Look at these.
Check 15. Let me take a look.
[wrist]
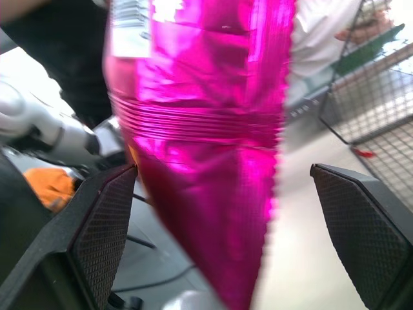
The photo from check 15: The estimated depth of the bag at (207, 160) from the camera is 9.6 centimetres.
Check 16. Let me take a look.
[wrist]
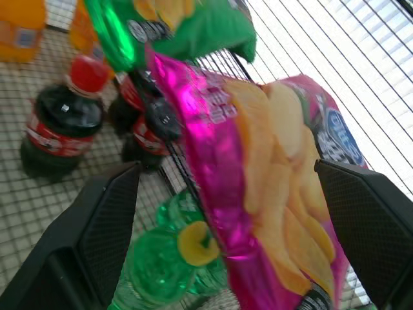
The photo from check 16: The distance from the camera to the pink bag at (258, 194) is 10.9 centimetres.
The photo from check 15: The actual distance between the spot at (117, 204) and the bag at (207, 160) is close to 3.5 centimetres.
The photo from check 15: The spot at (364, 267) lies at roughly 7.1 centimetres from the camera.
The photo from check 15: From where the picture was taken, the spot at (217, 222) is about 9.8 centimetres away.
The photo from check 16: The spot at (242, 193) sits 10.7 centimetres from the camera.
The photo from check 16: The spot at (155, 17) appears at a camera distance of 16.7 centimetres.
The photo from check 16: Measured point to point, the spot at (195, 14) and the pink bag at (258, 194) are 14.8 centimetres apart.
